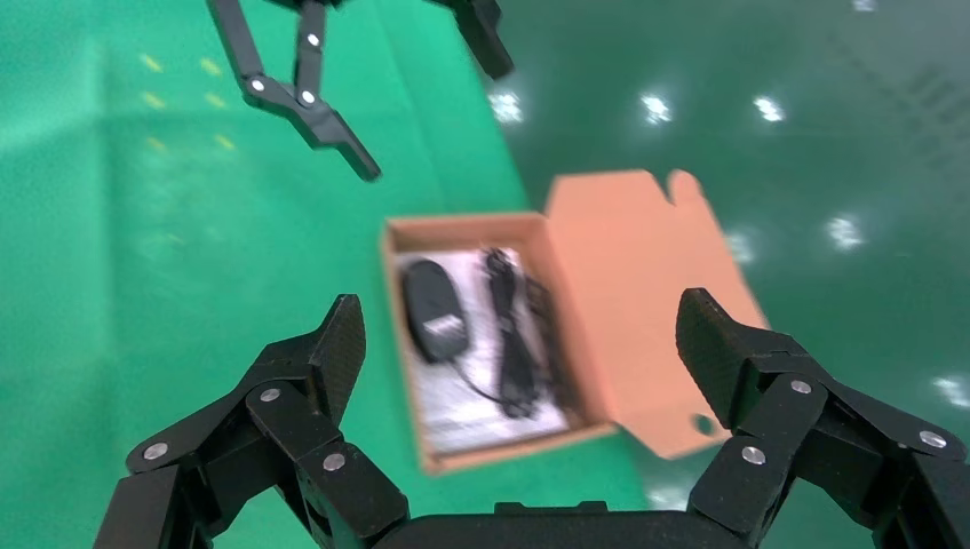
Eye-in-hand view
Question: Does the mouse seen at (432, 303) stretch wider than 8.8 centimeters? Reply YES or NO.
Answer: NO

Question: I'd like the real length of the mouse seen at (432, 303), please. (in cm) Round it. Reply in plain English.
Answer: Looks like 11 centimeters.

